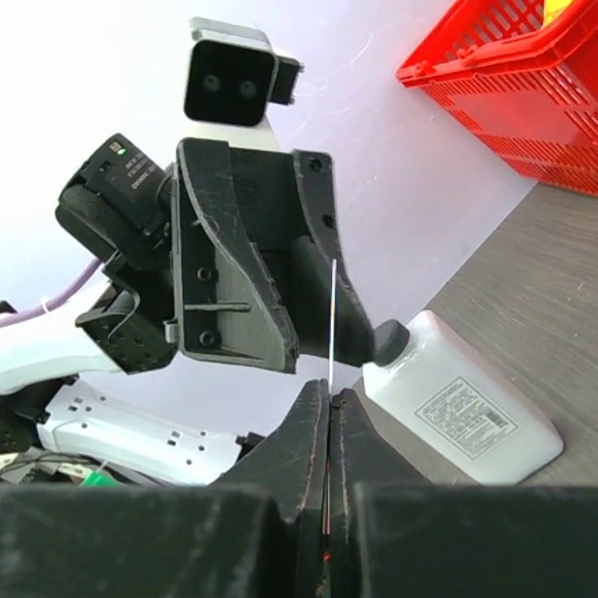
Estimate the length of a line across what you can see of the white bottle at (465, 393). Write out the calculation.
Physical size ≈ 7.8 cm
Edge pixels: (424, 440), (491, 365)
Apparent size = √((491 − 424)² + (440 − 365)²) = 101 px
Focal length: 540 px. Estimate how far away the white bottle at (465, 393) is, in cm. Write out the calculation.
Distance from the camera = focal length × physical size / apparent size = 540 × 7.8 / 101 = 41.7 cm
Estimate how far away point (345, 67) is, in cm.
71.9
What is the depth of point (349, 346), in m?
0.211
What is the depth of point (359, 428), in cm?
10.9
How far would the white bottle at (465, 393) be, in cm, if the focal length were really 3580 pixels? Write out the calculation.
Distance from the camera = focal length × physical size / apparent size = 3580 × 7.8 / 101 = 276.5 cm
